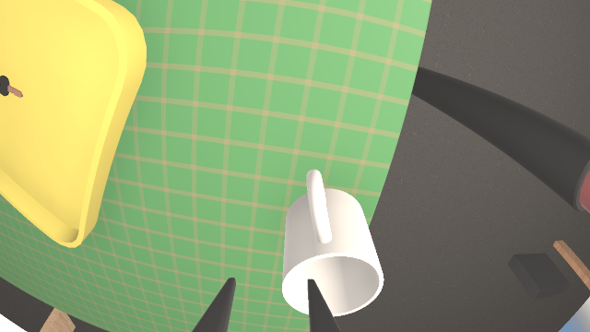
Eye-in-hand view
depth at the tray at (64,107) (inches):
8
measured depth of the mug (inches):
7
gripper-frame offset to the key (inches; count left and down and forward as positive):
11, -4, 4
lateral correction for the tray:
left
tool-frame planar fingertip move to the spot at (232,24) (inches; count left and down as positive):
1, -4
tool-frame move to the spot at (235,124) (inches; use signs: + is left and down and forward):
1, -2, 5
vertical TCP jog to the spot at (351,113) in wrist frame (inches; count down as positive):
-2
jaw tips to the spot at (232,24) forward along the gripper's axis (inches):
4
